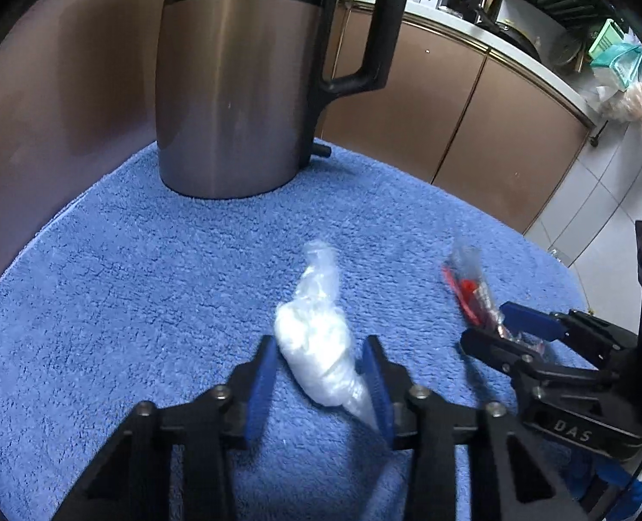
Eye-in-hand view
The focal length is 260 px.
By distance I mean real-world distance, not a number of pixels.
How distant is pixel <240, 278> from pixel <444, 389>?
Roughly 5.5 inches.
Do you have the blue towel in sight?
Yes.
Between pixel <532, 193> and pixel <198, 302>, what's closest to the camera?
Pixel <198, 302>.
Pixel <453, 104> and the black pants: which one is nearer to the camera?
Not found.
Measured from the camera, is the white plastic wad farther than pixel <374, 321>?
No.
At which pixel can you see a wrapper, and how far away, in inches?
<466, 285>, 6.4 inches
